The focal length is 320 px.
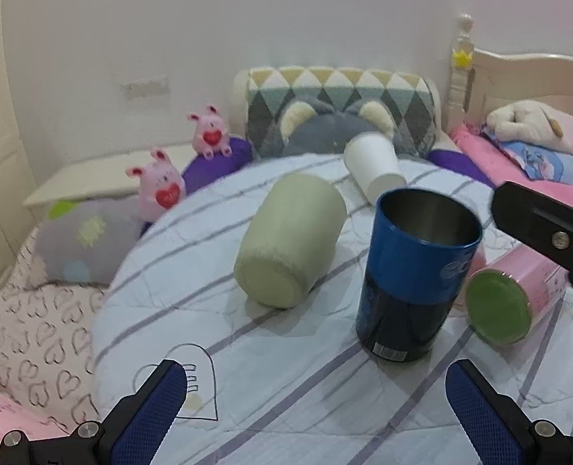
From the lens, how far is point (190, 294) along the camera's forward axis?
26.1 cm

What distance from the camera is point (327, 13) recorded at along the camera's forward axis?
0.945m

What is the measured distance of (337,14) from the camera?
943mm

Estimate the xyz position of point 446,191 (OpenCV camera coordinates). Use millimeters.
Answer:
(221, -63, 398)

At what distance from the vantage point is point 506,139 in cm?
90.0

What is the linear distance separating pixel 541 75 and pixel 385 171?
4.111 feet

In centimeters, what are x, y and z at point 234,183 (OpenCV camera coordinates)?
(-7.2, -6.9, 43.1)

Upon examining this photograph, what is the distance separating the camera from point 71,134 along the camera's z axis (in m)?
1.290

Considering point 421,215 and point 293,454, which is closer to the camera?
point 293,454

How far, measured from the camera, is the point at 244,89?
1013 mm

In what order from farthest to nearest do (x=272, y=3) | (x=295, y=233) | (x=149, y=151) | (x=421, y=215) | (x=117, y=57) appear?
(x=149, y=151) → (x=117, y=57) → (x=272, y=3) → (x=295, y=233) → (x=421, y=215)

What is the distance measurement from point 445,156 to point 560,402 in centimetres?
89.1

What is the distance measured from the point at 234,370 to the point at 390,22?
1218 millimetres

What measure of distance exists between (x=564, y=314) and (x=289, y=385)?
27.0 cm

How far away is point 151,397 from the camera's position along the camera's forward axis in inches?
3.13

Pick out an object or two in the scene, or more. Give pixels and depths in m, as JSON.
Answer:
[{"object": "paper cup", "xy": [371, 166], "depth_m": 0.357}]

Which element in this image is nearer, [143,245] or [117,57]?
[143,245]

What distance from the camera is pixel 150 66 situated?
43.40 inches
